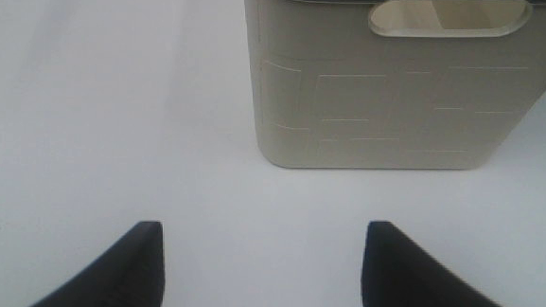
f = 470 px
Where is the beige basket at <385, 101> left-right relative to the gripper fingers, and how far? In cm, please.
Right by 8.0 centimeters.
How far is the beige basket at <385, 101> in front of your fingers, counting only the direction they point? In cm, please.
18.2 centimeters.
